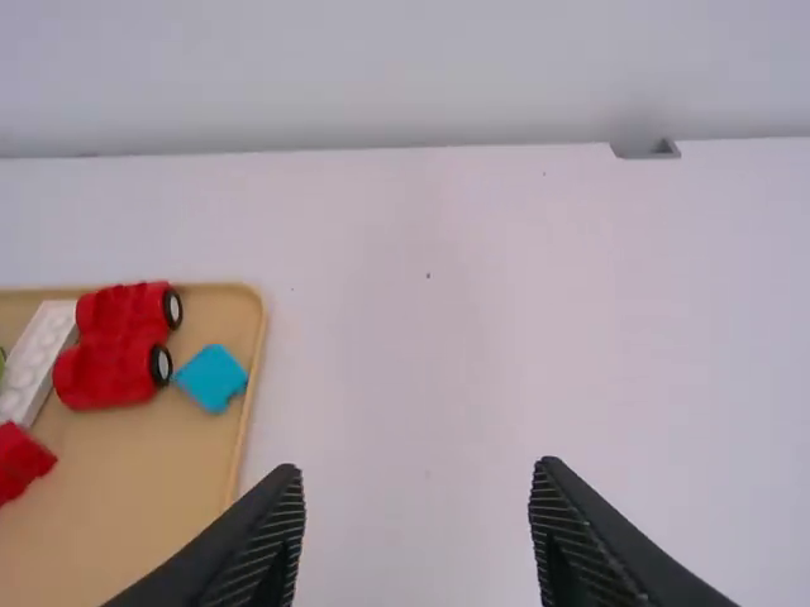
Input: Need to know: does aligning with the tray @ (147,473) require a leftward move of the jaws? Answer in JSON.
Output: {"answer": true}
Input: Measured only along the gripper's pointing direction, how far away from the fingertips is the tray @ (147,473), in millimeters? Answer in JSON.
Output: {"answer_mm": 144}
